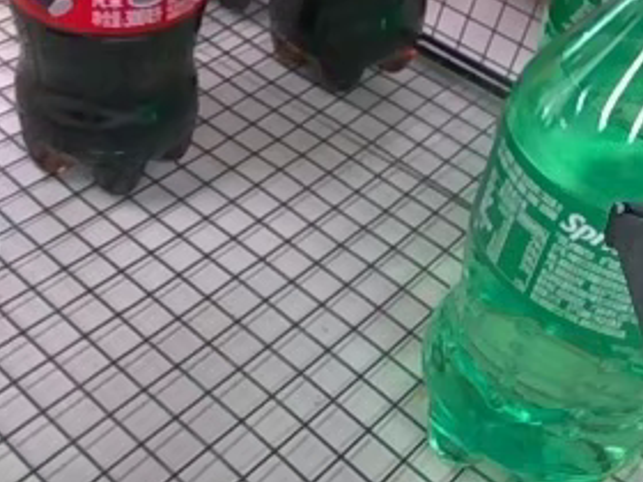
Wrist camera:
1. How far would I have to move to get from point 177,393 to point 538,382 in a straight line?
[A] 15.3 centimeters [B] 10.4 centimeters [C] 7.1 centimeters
B
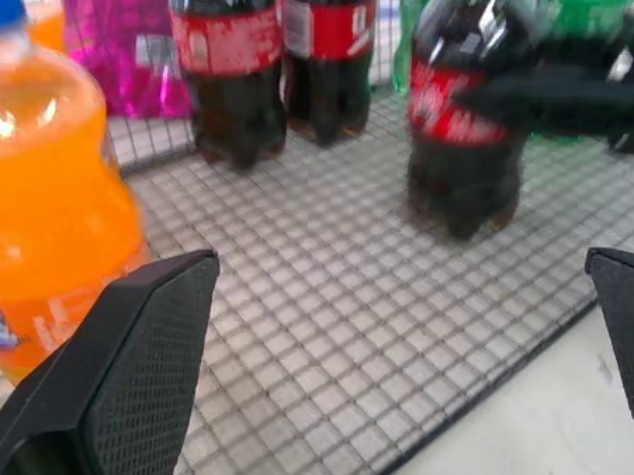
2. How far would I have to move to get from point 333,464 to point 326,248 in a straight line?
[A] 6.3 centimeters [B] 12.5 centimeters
B
